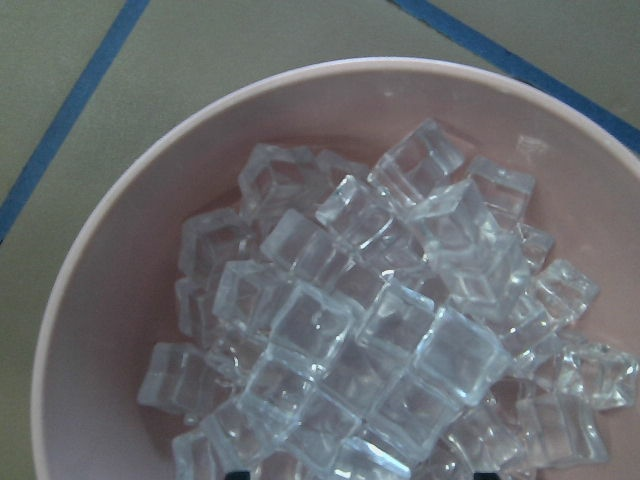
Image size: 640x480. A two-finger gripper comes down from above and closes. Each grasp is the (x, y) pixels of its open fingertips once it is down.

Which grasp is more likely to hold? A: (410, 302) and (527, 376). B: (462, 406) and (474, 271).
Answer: A

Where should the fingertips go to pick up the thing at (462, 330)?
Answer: [[397, 311], [520, 397]]

